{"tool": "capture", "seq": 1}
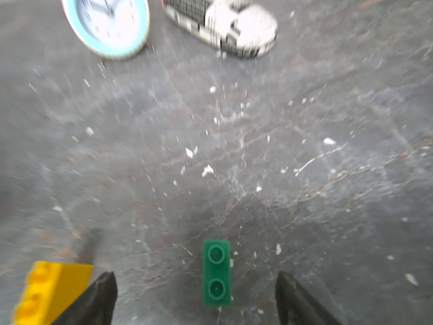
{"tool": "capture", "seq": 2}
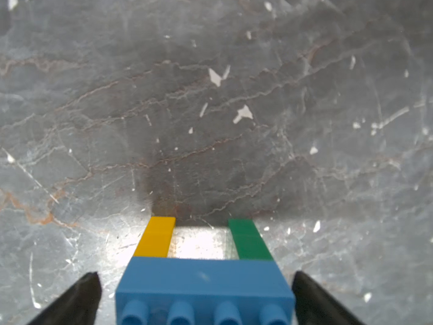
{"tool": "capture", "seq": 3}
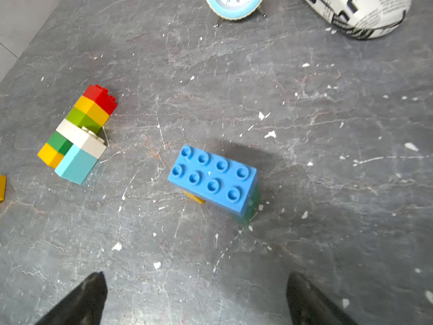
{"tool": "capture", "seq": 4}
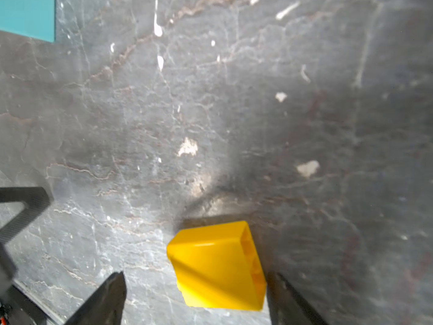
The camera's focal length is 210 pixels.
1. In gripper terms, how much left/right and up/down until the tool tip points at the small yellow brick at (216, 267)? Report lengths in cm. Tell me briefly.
1 cm right and 1 cm up, then it's aligned.
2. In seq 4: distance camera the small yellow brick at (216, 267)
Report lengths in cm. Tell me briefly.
It's 9 cm away.
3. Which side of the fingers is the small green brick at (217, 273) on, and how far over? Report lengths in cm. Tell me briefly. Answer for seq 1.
Roughly 1 cm right for the small green brick at (217, 273).
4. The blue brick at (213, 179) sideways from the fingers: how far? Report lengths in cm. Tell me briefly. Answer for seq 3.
It's 1 cm right.
